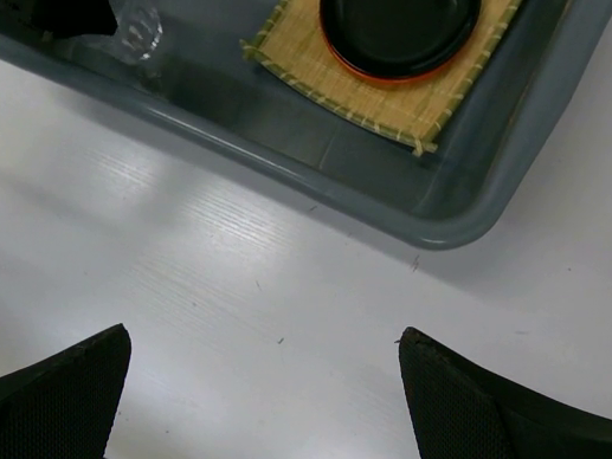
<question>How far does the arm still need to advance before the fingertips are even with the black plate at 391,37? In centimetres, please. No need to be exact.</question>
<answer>39 centimetres</answer>
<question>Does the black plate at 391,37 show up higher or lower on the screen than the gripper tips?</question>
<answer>higher</answer>
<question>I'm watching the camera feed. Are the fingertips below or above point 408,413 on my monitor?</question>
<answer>above</answer>
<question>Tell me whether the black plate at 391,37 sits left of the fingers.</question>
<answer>no</answer>
